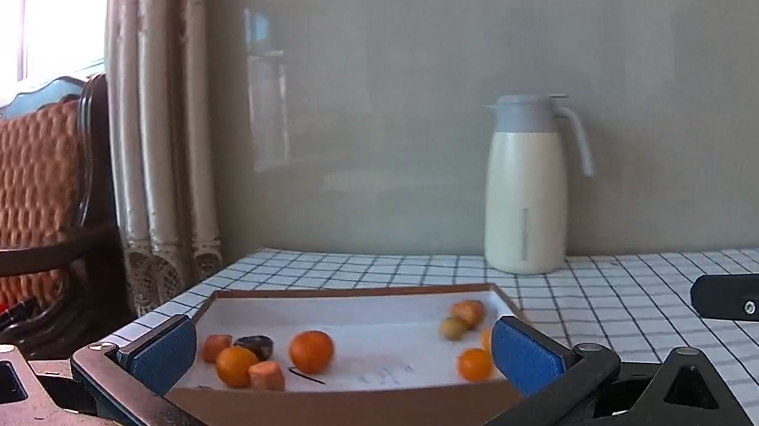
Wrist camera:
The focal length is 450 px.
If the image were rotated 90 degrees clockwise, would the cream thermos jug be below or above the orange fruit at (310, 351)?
Below

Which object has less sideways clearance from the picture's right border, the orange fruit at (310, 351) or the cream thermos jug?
The cream thermos jug

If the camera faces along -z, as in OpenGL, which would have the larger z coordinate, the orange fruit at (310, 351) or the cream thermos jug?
The orange fruit

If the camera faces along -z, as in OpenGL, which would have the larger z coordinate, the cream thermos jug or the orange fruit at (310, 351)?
The orange fruit

